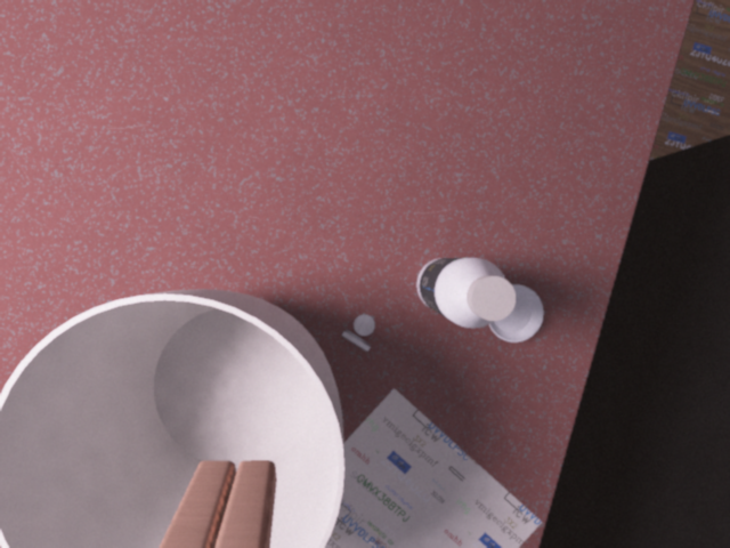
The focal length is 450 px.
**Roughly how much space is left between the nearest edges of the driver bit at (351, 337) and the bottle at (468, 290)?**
Approximately 6.7 cm

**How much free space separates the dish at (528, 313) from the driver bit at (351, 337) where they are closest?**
Approximately 11.8 cm

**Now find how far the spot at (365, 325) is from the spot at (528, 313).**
Approximately 16.6 cm

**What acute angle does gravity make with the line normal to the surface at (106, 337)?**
Approximately 85 deg

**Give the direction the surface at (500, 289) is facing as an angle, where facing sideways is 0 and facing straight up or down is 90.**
Approximately 90 deg

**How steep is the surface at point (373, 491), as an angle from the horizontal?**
Approximately 0 deg

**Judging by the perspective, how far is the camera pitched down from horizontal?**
Approximately 87 deg

